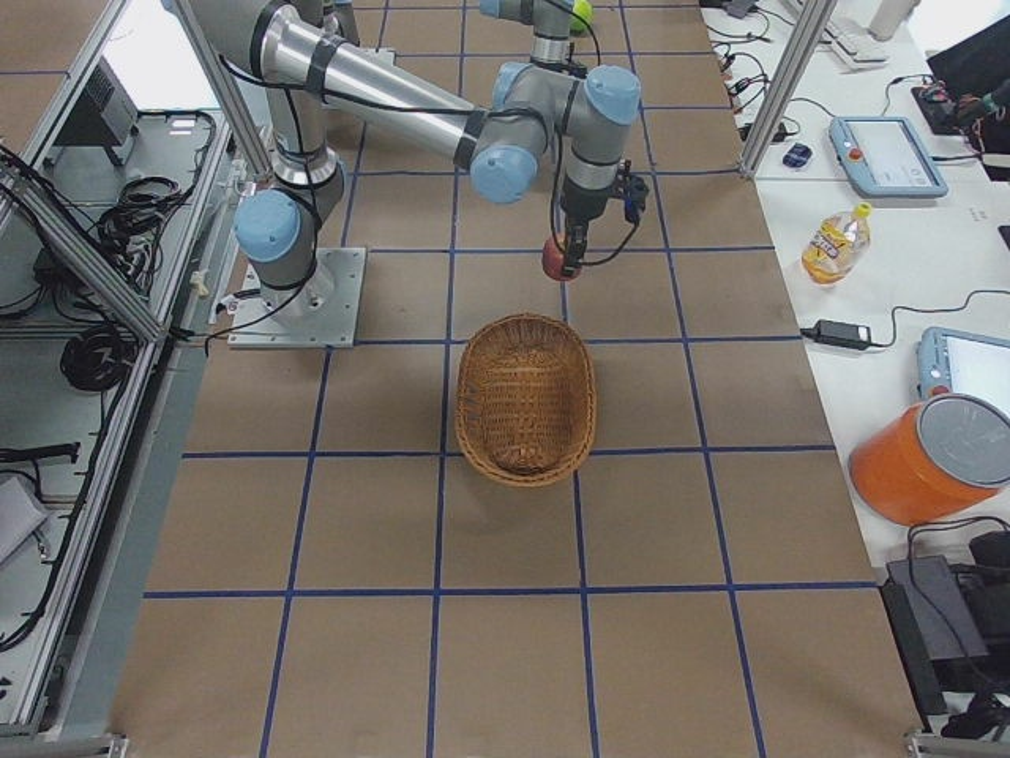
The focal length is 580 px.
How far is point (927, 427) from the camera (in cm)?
93.8
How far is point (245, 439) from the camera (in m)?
1.074
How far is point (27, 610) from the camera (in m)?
1.544
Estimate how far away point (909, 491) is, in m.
0.980
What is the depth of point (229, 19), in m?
0.667
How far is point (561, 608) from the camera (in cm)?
92.9
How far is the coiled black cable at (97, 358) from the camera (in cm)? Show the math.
Edges: (60, 358), (134, 358)
Real size ≈ 23.4 cm
Size in the image = 134 − 60 = 74 px
Distance from the camera = focal length × real size / size in the image = 580 × 23.4 / 74 = 183.4 cm
